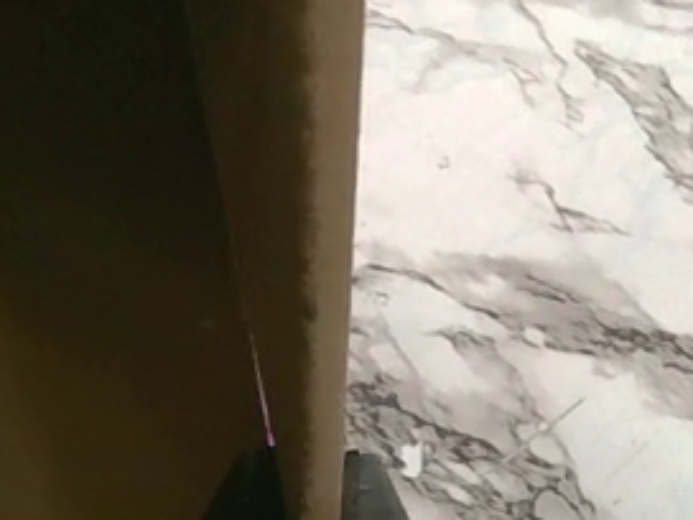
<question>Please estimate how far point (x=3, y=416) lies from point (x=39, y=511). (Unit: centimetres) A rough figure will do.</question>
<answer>2 centimetres</answer>
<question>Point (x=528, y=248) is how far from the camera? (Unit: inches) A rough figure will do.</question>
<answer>12 inches</answer>
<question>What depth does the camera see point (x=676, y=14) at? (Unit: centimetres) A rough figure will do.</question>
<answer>35 centimetres</answer>
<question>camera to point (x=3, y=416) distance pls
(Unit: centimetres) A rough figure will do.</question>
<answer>16 centimetres</answer>
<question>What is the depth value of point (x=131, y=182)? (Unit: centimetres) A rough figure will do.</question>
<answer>15 centimetres</answer>
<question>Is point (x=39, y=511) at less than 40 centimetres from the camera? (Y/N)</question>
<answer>Y</answer>
